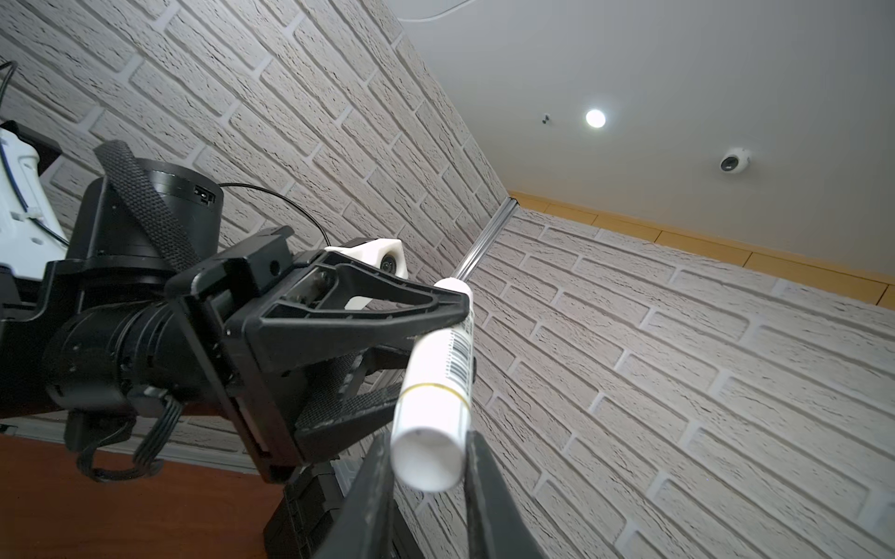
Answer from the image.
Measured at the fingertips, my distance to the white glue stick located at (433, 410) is 1.5 cm.
